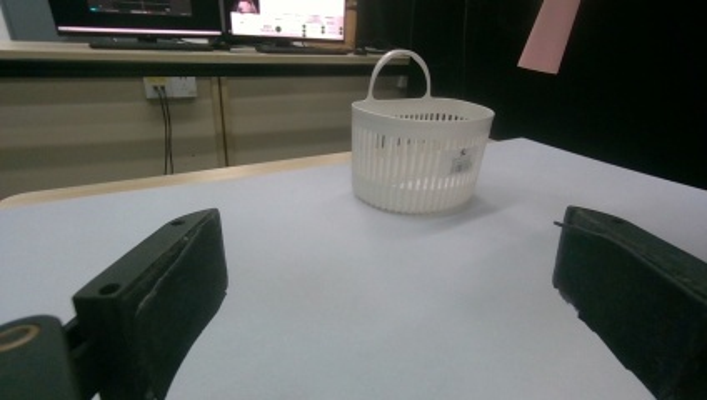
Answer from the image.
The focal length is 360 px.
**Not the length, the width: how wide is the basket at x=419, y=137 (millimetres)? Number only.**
139

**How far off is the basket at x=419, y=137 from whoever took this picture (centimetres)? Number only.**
33.5

